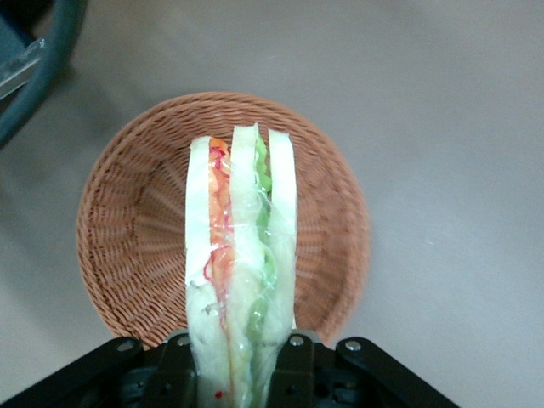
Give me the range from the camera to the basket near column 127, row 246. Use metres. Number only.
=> 0.369
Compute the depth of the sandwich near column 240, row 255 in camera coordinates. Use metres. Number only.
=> 0.118
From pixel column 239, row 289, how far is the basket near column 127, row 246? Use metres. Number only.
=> 0.298
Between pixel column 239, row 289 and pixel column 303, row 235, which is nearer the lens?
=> pixel column 239, row 289
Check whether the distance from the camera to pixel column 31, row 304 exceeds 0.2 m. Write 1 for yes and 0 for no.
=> 1
